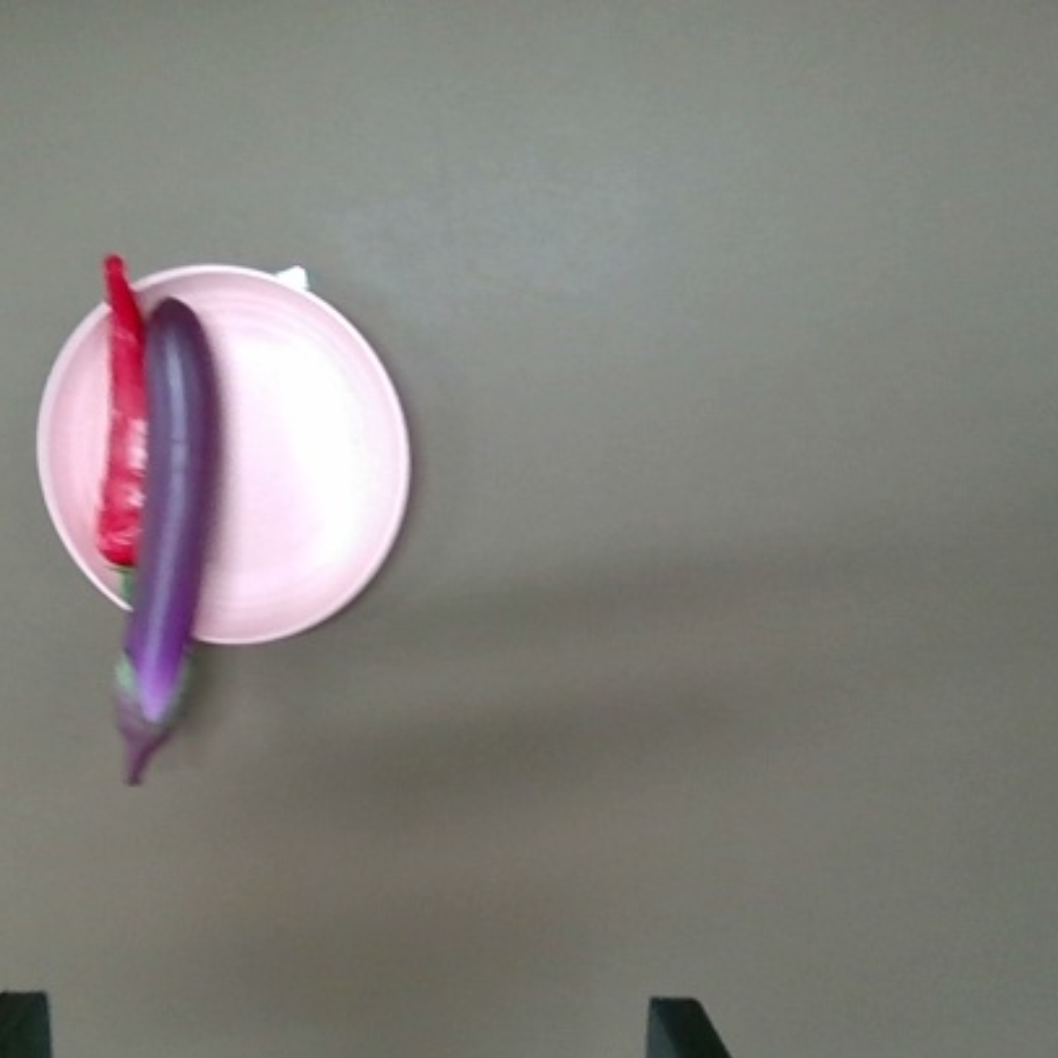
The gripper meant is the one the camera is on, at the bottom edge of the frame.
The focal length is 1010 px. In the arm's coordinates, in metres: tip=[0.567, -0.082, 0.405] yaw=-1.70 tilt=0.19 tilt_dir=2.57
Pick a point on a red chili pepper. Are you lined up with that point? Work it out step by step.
Red chili pepper: at (128, 392)
Where the gripper would land: (459, 558)
Error right in the image: about -0.168 m
Error up in the image: about 0.092 m
Image right, in the arm's axes = (cos(yaw), sin(yaw)) = (cos(-1.70), sin(-1.70)) = (-0.129, -0.992)
Image up, in the arm's axes = (-sin(yaw), cos(yaw)) = (0.992, -0.129)
Move = error right * image right + error up * image up = -0.168 * (-0.129, -0.992) + 0.092 * (0.992, -0.129) = (0.113, 0.155) m
New position = tip + move = (0.567, -0.082) + (0.113, 0.155) = (0.680, 0.073) m
Distance to move = sqrt(0.113^2 + 0.155^2) = 0.192 m
Lined up (within 0.02 m)? 0.192 >= 0.02, so no
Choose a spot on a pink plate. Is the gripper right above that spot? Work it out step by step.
Pink plate: at (314, 483)
Where the gripper would land: (459, 558)
Error right in the image: about -0.078 m
Error up in the image: about 0.042 m
Image right, in the arm's axes = (cos(yaw), sin(yaw)) = (cos(-1.70), sin(-1.70)) = (-0.129, -0.992)
Image up, in the arm's axes = (-sin(yaw), cos(yaw)) = (0.992, -0.129)
Move = error right * image right + error up * image up = -0.078 * (-0.129, -0.992) + 0.042 * (0.992, -0.129) = (0.052, 0.072) m
New position = tip + move = (0.567, -0.082) + (0.052, 0.072) = (0.619, -0.010) m
Distance to move = sqrt(0.052^2 + 0.072^2) = 0.089 m
Lined up (within 0.02 m)? 0.089 >= 0.02, so no
